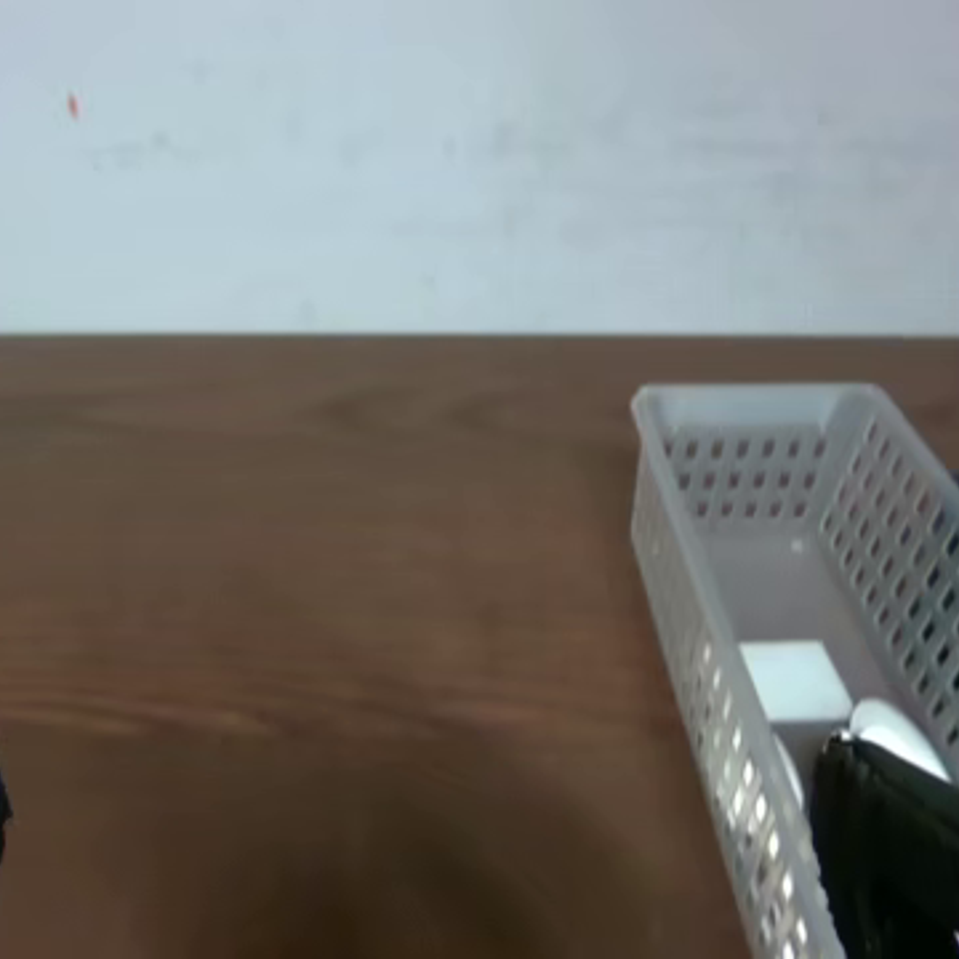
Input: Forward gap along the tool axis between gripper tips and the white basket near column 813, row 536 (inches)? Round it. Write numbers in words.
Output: Thirteen inches
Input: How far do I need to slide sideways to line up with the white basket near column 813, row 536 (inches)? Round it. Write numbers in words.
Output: Right by nine inches
